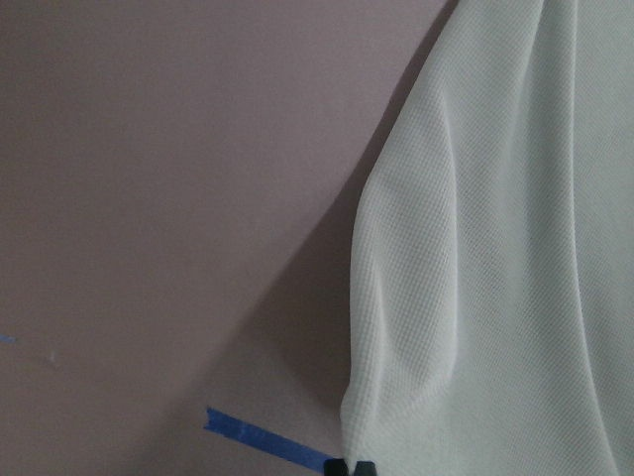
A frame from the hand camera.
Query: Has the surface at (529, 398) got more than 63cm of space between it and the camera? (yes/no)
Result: no
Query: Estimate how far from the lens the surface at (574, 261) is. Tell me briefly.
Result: I'd say 28cm.
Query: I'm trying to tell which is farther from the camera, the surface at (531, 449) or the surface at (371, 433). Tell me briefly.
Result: The more distant is the surface at (531, 449).
